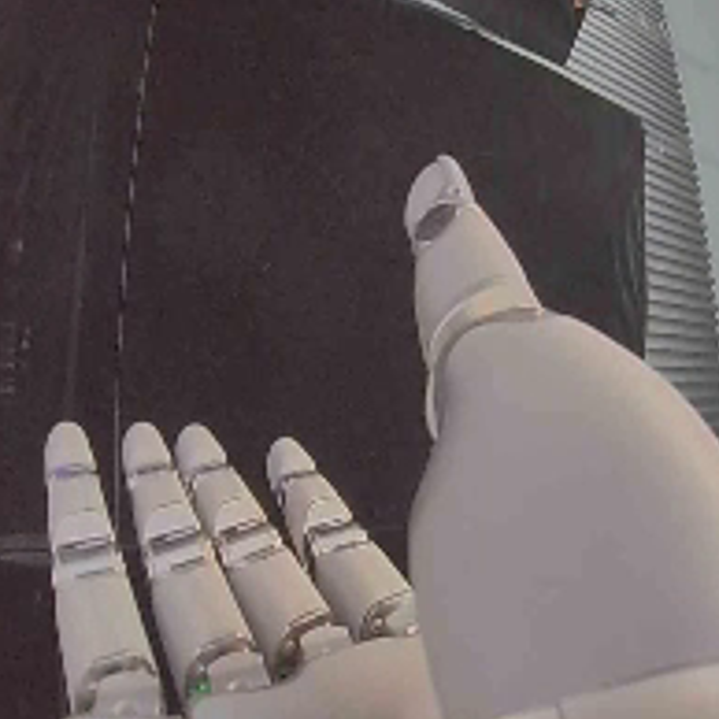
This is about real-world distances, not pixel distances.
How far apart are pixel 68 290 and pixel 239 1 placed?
42.0 centimetres

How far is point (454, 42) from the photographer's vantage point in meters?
0.801

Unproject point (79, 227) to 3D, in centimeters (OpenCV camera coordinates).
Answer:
(-39.8, -14.2, 64.4)

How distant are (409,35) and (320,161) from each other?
25.0 cm

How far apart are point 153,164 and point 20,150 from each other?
200 millimetres

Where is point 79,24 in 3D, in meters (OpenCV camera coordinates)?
(-0.426, -0.383, 0.618)

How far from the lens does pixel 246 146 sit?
0.694m

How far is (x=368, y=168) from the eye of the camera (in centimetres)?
74.8

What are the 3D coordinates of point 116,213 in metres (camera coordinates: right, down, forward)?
(-0.348, -0.161, 0.660)

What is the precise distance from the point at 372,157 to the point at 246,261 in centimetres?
23.3

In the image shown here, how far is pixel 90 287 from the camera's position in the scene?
650 mm

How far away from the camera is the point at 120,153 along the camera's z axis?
65.7 cm

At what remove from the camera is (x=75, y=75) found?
2.048 feet

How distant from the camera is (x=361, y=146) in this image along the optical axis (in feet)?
2.439

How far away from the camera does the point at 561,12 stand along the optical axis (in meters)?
0.880

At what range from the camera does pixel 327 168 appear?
0.728 meters

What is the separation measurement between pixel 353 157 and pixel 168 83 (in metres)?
0.292
